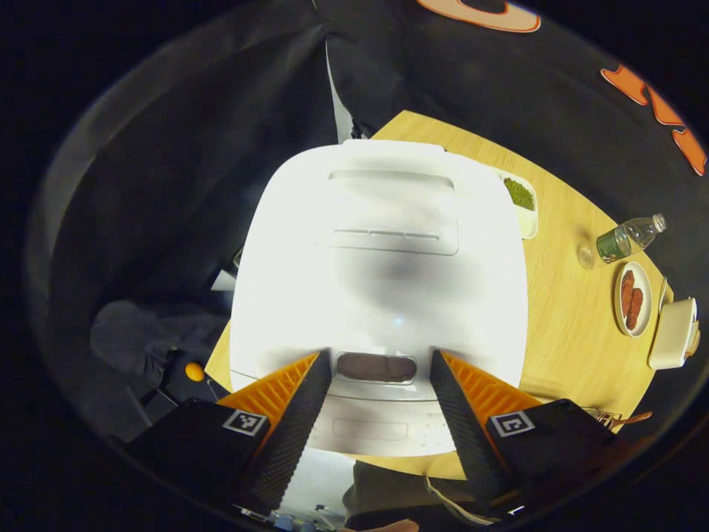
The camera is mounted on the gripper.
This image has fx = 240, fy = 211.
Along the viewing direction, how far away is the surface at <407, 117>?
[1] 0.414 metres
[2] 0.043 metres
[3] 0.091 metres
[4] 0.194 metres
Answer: 1
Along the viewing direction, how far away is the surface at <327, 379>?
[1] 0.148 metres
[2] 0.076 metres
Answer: 1
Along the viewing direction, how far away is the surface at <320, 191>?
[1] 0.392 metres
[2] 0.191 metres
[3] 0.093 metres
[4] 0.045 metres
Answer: 2
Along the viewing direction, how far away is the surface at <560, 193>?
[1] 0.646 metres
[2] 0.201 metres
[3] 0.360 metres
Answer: 3
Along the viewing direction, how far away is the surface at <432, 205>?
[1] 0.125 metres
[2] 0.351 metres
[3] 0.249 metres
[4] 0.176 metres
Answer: 4
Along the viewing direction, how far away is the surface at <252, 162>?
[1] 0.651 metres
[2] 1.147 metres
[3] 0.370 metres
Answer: 1
